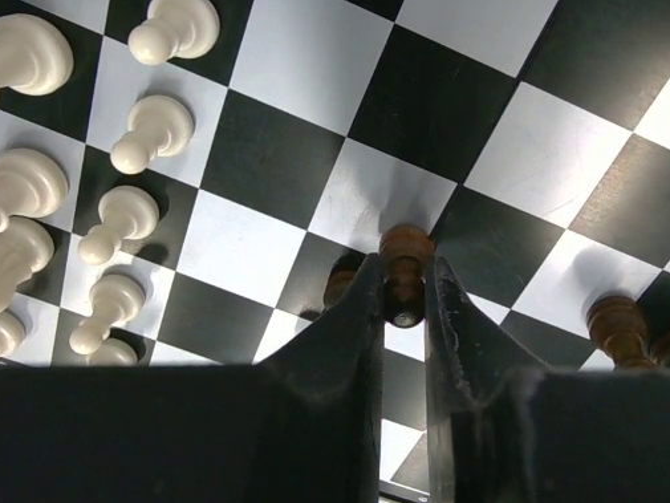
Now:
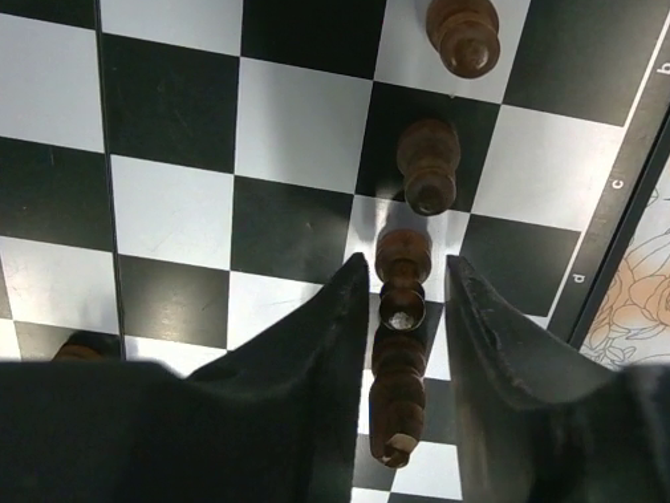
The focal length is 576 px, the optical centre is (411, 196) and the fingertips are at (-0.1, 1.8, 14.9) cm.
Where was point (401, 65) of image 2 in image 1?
out of view
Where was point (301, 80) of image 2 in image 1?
out of view
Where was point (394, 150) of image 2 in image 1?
out of view
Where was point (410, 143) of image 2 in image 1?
out of view
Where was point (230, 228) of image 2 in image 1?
[593, 186]
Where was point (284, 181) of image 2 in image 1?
out of view
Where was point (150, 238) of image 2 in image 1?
[506, 177]
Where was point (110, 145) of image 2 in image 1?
[527, 71]
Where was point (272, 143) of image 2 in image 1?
out of view
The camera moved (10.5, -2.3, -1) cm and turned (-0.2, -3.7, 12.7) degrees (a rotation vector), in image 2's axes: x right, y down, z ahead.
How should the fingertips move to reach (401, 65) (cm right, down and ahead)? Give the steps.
Match in image 1: out of view, so can't triangulate
Estimated depth ~ 13.5 cm
Right of the camera = (x - centre x) * depth / focal length = (401 - 411) * 13.5 / 576 = -0.2 cm
Down from the camera = (y - centre y) * depth / focal length = (65 - 196) * 13.5 / 576 = -3.1 cm
From the fingertips = (right, down, depth) - fingertips = (-0.2, -3.1, 13.5) - (-0.1, 1.8, 14.9) = (-0.1, -4.9, -1.4) cm
Between the fingers? no
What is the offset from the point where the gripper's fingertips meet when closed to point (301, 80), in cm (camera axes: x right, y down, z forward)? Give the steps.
Match in image 1: out of view, so can't triangulate
Estimated depth ~ 13.6 cm
Right of the camera = (x - centre x) * depth / focal length = (301 - 411) * 13.6 / 576 = -2.6 cm
Down from the camera = (y - centre y) * depth / focal length = (80 - 196) * 13.6 / 576 = -2.7 cm
From the fingertips = (right, down, depth) - fingertips = (-2.6, -2.7, 13.6) - (-0.1, 1.8, 14.9) = (-2.5, -4.5, -1.3) cm
Between the fingers? no
